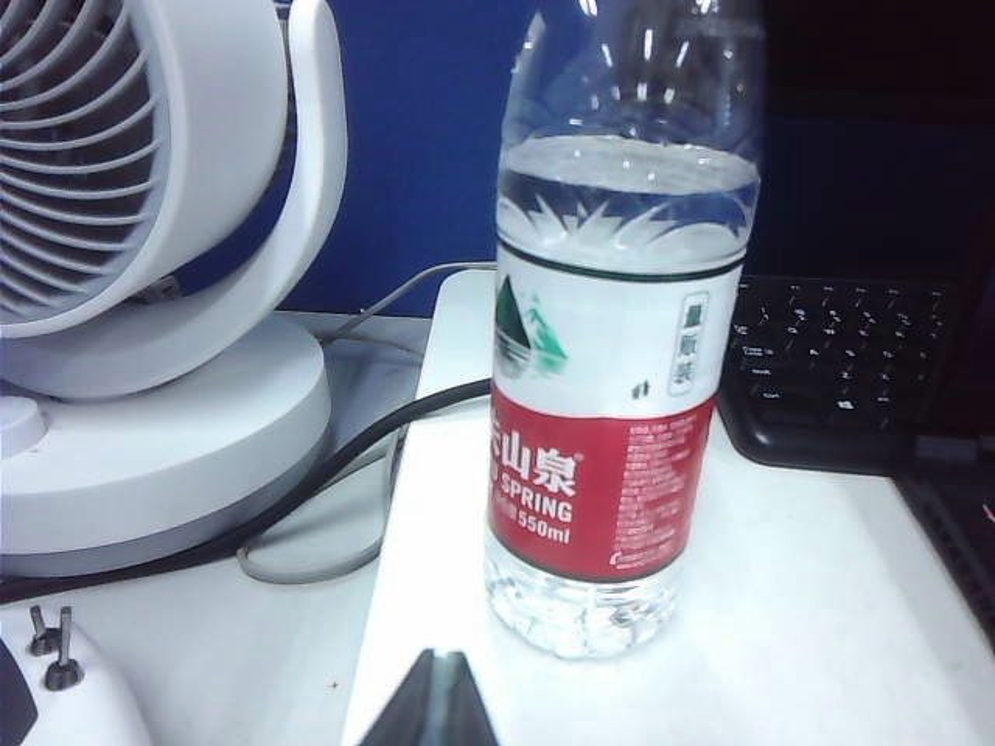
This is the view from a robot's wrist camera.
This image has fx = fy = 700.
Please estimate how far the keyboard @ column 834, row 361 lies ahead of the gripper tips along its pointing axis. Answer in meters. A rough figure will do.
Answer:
0.25 meters along the approach axis.
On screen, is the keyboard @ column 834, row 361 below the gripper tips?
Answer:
No.
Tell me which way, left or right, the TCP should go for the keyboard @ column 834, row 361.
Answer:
Right, as far as I can tell.
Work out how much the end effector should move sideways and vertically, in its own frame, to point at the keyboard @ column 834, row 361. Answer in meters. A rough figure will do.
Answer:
It's 0.17 meters right and 0.08 meters down in the gripper's frame.
